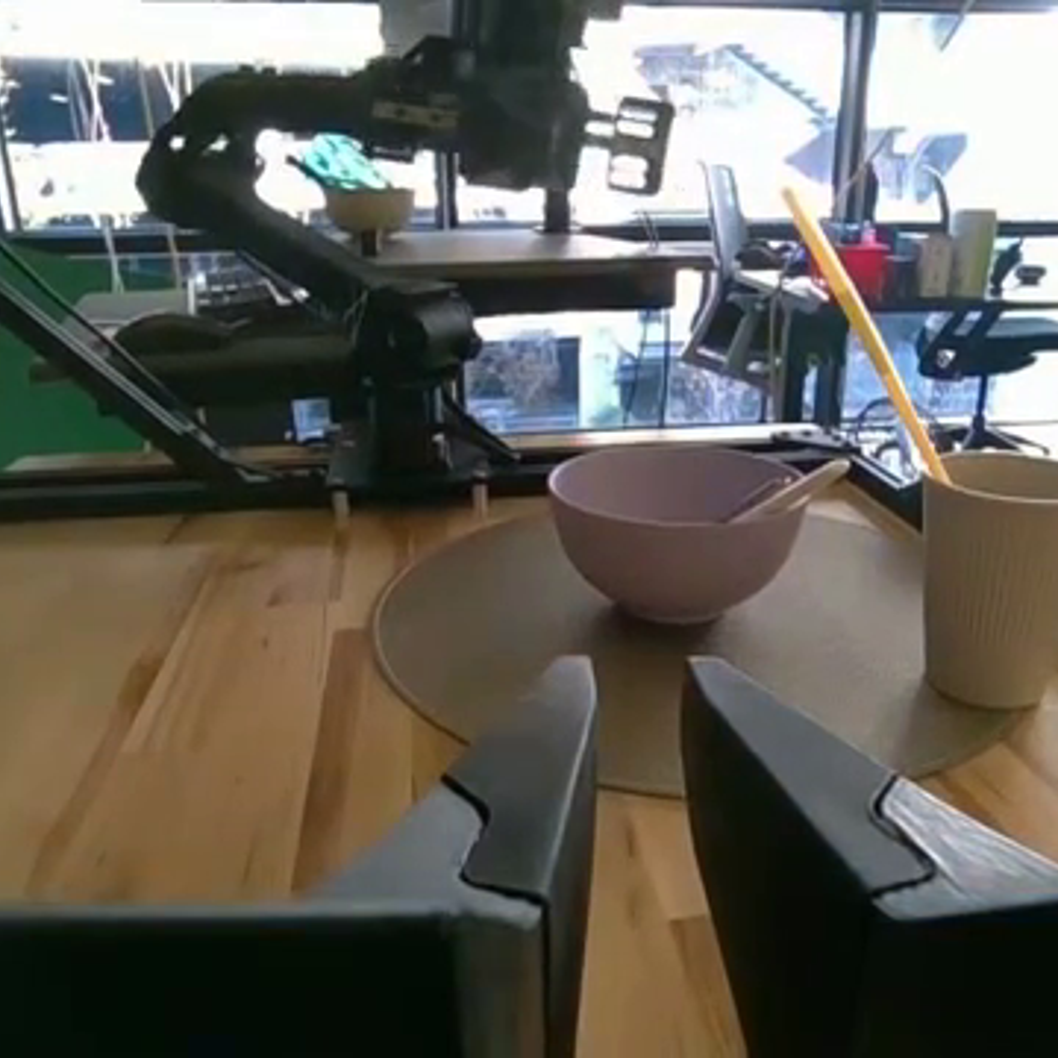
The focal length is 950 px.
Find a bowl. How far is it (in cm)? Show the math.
Location: (668, 556)
Endpoints: (559, 534), (794, 534)
Apparent span = 794 - 559 = 235 px
Real span ~ 12.4 cm
Distance from the camera = focal length * real span / apparent span = 950 * 12.4 / 235 = 50.1 cm
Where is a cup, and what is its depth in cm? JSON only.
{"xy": [1021, 504], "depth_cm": 41.5}
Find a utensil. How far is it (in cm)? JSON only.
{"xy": [792, 495], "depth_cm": 50.0}
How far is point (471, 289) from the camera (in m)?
1.10
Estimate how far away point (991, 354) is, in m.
3.07
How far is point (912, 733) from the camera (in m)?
0.43
